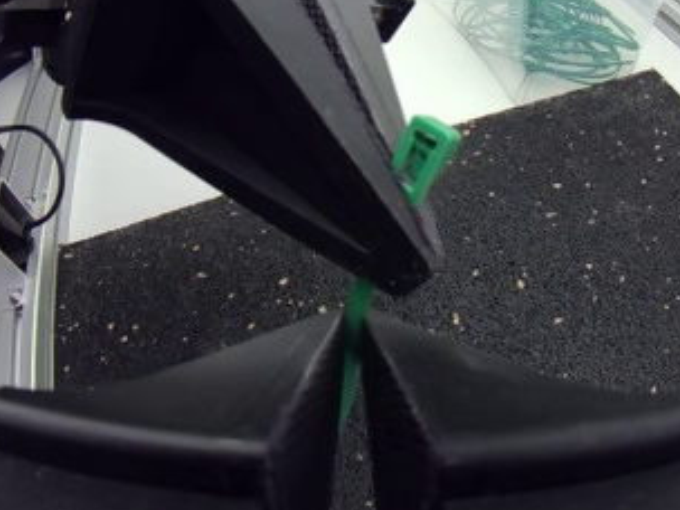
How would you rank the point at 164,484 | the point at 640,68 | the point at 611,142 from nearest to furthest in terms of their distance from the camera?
the point at 164,484
the point at 611,142
the point at 640,68

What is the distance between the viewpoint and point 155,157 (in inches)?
18.10

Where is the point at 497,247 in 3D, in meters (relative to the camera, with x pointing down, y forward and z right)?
(-0.004, 0.341, 0.109)

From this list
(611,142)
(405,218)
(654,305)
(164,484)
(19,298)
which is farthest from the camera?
(611,142)

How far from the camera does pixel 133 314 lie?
35.6 centimetres

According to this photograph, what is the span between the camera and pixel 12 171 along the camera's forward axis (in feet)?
1.440

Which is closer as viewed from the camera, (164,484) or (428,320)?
(164,484)

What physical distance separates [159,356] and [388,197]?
297mm

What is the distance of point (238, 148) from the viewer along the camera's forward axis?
0.097 metres

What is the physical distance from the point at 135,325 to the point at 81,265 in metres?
0.086

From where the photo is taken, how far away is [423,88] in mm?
457

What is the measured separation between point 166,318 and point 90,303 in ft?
0.241

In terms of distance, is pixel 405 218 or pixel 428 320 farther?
pixel 428 320

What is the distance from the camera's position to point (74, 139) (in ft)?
1.597

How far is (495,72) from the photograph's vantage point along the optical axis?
44.6 centimetres

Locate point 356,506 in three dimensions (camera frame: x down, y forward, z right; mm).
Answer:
(145, 266, 8)

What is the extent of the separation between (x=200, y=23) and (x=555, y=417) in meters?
0.090

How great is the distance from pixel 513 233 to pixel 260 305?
183mm

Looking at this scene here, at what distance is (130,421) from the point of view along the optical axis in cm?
4.1

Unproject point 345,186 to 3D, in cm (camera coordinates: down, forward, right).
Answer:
(-1.1, 8.3, 0.1)

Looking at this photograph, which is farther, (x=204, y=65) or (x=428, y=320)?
(x=428, y=320)

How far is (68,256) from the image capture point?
394 mm
